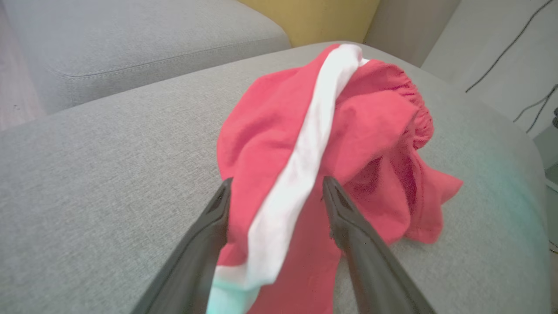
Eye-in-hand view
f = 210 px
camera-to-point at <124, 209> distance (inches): 6
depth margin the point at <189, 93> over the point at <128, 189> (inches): 4
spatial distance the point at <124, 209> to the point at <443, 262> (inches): 10
